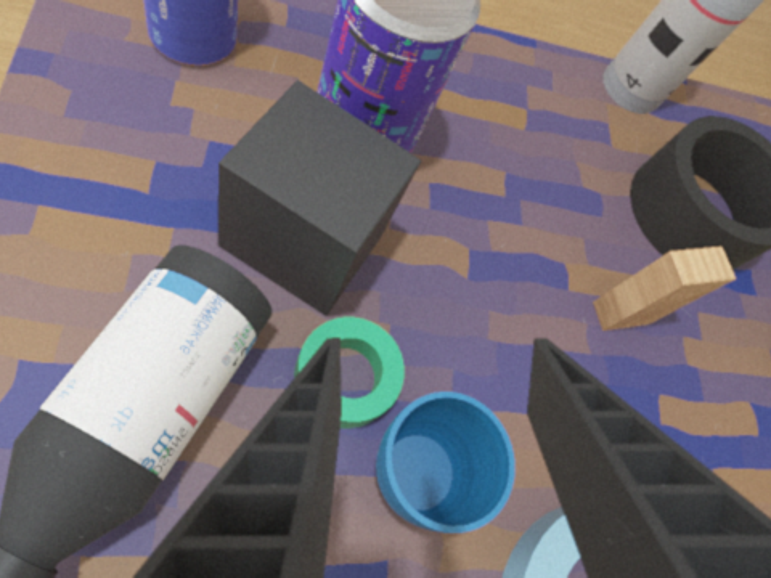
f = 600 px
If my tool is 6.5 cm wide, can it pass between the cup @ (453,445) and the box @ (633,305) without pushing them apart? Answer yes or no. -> Yes.
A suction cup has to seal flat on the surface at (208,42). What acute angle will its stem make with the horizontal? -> 0°.
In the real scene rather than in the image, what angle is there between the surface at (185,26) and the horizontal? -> 90°.
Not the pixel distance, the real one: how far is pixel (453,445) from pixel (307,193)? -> 14.9 cm.
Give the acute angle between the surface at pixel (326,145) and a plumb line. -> 90°.
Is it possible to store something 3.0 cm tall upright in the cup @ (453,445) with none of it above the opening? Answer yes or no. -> Yes.
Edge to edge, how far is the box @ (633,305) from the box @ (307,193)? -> 14.2 cm.
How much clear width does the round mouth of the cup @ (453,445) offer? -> 5.5 cm.
